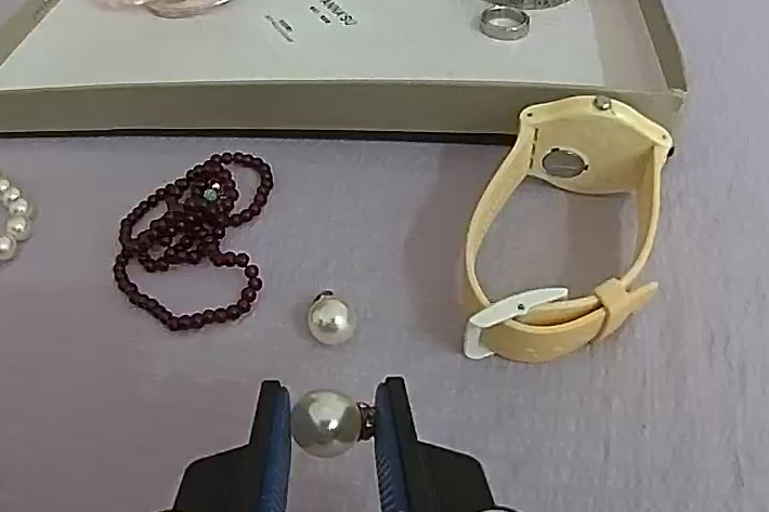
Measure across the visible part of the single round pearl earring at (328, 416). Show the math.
True span ≈ 1.3 cm
Edge pixels: (328, 391), (328, 457)
Span in pixels = 457 − 391 = 66 px
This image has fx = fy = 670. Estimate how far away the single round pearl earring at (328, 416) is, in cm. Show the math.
Depth = focal length × true span ÷ span in pixels = 670 × 1.3 ÷ 66 = 13.2 cm
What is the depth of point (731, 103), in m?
0.23
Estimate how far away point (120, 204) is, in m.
0.23
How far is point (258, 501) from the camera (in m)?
0.09
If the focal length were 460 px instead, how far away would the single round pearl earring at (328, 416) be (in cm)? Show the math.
Depth = focal length × true span ÷ span in pixels = 460 × 1.3 ÷ 66 = 9.1 cm
